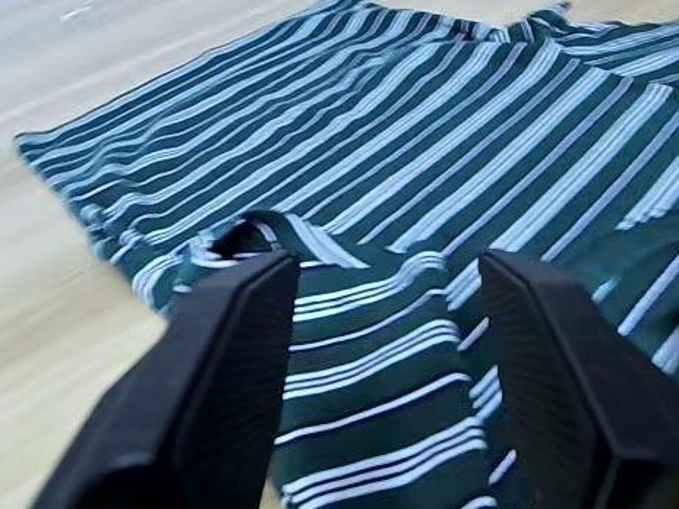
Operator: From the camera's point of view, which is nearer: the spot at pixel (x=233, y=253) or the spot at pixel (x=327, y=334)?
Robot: spot at pixel (x=327, y=334)
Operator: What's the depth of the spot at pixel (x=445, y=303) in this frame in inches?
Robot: 6.9
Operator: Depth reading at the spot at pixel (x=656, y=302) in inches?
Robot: 6.4
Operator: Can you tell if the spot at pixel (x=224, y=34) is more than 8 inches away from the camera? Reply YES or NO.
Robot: YES
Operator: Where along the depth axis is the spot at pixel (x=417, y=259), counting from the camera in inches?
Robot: 7.6
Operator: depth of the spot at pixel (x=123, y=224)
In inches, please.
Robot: 9.7
